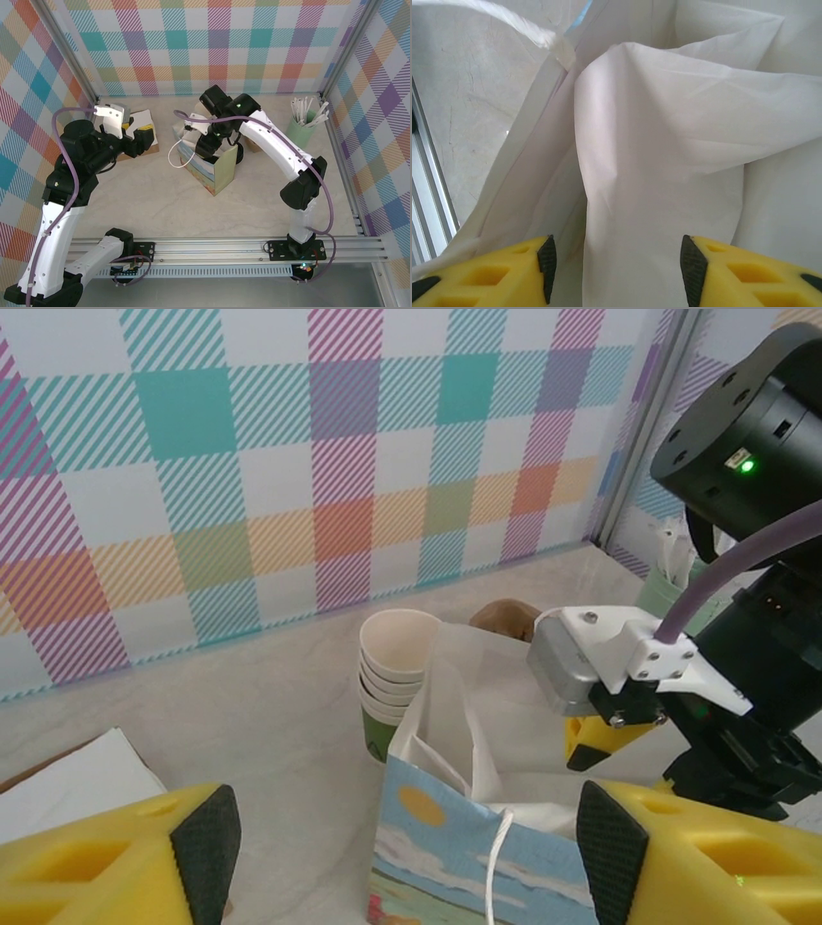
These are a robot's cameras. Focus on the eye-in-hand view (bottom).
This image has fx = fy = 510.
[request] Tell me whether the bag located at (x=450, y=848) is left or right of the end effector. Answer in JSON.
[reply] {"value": "right"}
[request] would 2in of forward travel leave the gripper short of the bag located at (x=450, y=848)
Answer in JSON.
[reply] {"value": true}
